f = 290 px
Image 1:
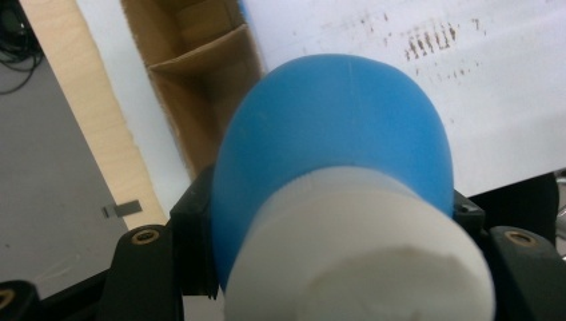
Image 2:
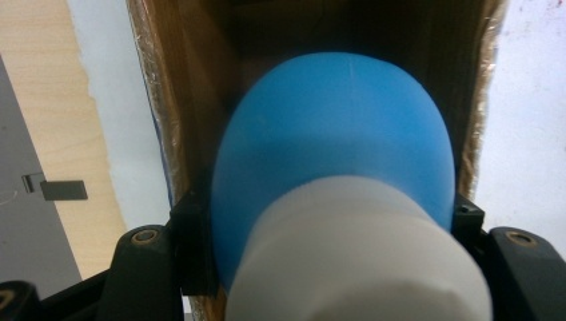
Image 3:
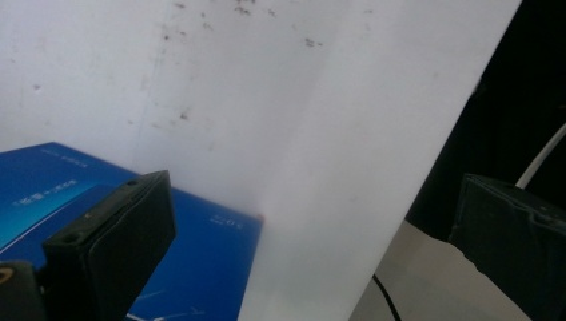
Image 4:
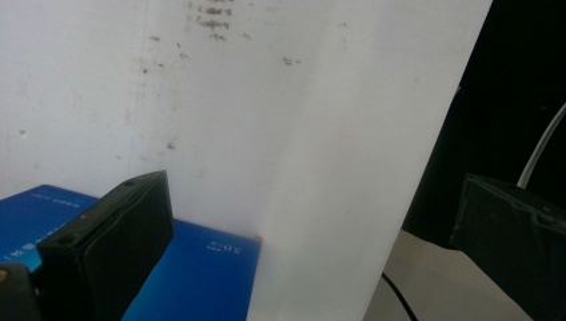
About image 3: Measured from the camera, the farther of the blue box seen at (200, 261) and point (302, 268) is point (302, 268).
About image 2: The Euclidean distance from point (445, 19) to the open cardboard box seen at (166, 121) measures 97 mm.
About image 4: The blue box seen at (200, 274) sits 251 mm from the camera.
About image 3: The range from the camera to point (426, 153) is 294 mm.
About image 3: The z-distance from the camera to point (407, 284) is 1085 mm.
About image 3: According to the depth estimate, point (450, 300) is 1080 mm from the camera.
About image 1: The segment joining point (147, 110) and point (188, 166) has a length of 209 mm.
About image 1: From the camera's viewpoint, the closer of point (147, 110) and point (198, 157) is point (198, 157).
